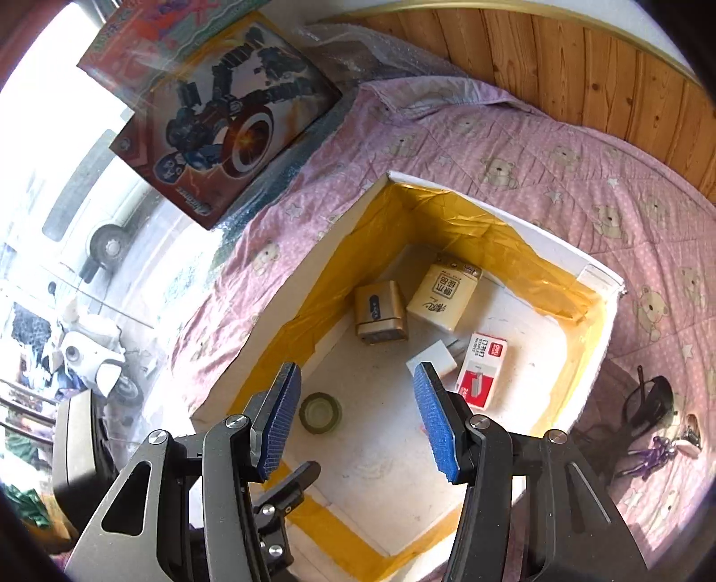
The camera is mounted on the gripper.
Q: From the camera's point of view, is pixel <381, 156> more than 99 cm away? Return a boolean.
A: false
